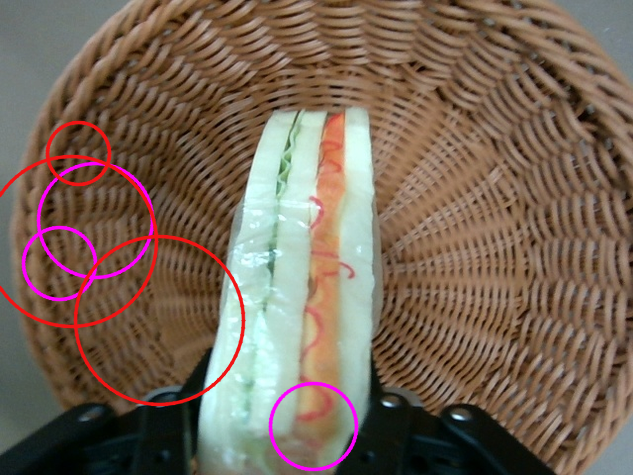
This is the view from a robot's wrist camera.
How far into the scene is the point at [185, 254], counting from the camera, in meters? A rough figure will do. ~0.21 meters
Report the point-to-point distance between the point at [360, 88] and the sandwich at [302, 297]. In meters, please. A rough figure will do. ~0.12 meters
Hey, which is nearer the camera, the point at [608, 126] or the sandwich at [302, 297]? the sandwich at [302, 297]
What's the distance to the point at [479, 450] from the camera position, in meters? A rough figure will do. ~0.09 meters
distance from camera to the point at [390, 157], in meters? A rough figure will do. ~0.20 meters
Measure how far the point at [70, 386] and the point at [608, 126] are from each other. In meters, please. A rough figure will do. ~0.27 meters
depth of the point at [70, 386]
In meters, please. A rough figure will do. ~0.19 meters
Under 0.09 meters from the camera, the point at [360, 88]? no
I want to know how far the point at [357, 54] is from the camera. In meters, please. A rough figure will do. ~0.18 meters
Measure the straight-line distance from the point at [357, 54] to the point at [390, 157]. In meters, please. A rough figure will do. ~0.05 meters
